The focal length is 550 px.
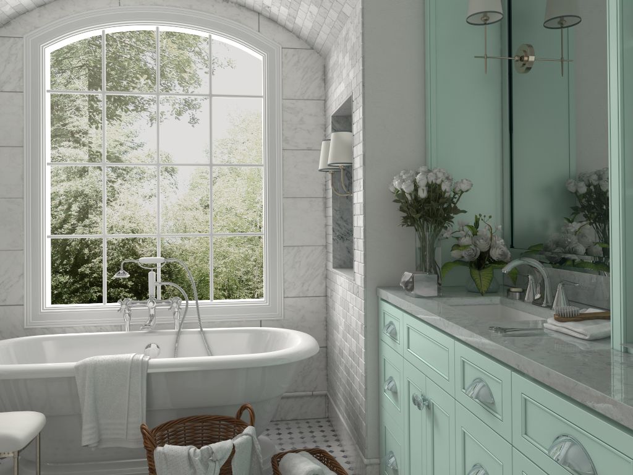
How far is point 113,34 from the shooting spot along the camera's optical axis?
887 centimetres

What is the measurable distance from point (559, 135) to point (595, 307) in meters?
0.80

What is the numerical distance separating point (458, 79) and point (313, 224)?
5.34 feet

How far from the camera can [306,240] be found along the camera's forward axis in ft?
13.7

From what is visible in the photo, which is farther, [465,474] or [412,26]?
[412,26]

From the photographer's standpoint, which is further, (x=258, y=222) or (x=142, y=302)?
(x=258, y=222)

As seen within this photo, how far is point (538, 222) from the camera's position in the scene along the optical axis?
107 inches

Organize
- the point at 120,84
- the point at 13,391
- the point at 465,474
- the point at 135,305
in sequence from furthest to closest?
the point at 120,84 > the point at 135,305 > the point at 13,391 > the point at 465,474

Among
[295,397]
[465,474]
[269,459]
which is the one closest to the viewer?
[465,474]

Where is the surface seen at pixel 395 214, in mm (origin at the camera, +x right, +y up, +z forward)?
(438, -3, 3019)

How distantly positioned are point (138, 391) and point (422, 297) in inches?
61.0

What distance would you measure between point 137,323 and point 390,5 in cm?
275

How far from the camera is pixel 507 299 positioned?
2549 millimetres

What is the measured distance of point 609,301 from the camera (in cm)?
219

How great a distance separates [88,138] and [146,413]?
267 inches

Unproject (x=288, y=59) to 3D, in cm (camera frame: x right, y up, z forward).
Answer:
(-21, 118, 415)

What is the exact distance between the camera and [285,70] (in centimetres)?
415

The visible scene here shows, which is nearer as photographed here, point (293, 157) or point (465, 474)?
point (465, 474)

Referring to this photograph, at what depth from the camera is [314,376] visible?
4.16 meters

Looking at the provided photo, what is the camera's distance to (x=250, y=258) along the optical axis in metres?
9.16

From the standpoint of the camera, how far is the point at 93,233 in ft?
28.8

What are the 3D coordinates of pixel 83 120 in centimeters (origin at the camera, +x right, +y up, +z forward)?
(-374, 151, 878)

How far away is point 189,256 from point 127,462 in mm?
6018
